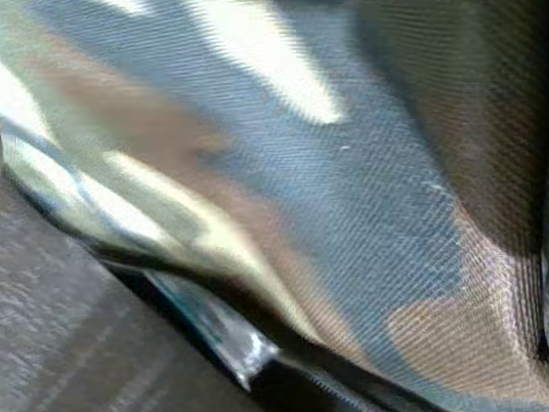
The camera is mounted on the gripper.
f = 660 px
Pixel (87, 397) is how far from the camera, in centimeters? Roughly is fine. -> approximately 75 cm
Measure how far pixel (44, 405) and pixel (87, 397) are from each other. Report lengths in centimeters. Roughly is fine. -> approximately 5 cm
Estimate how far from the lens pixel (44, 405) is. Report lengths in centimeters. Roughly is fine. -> approximately 71 cm
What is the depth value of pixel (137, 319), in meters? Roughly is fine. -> approximately 0.79 m
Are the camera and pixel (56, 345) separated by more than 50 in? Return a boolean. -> false
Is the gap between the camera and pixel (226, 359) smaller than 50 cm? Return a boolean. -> false
